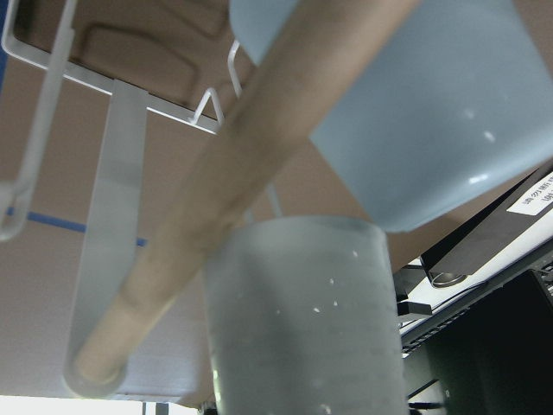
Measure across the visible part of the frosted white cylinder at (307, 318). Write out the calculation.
Real size ≈ 5.8 cm
Edges: (207, 329), (397, 310)
Size in the image = √((397 − 207)² + (329 − 310)²) = 191 px
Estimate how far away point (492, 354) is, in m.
0.455
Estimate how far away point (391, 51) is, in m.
0.094
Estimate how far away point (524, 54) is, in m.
0.093
